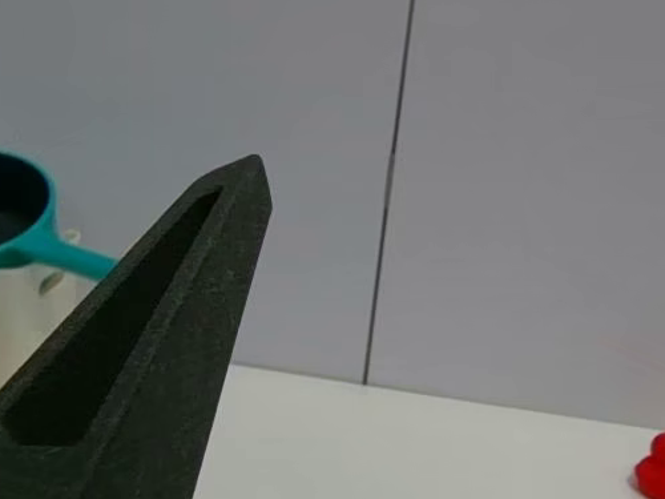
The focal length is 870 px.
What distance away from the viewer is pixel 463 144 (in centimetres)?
68.3

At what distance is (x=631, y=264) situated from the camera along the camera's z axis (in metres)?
0.68

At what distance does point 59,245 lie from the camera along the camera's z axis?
0.62 metres

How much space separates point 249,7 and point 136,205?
19.4 centimetres

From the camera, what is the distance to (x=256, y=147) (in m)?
0.72

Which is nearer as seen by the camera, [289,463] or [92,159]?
[289,463]

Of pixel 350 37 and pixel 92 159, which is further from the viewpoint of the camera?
pixel 92 159

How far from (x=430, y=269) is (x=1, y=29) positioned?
0.39 meters

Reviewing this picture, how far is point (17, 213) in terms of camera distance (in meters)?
0.71

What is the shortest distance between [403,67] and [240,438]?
308 mm

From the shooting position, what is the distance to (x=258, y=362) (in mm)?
787

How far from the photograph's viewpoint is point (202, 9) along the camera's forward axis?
69.8cm

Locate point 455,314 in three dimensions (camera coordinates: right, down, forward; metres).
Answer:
(0.106, 0.055, 0.731)

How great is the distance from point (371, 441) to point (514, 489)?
119mm

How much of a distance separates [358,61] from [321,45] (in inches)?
1.23

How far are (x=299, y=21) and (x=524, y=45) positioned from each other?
175 millimetres

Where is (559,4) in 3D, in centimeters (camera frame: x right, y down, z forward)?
(17.1, -18.6, 63.0)

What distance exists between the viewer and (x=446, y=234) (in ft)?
2.33

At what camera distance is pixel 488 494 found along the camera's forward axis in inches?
24.42

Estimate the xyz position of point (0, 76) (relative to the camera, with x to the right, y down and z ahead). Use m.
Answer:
(-0.258, -0.140, 0.756)

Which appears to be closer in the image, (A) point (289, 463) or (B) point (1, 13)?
(A) point (289, 463)
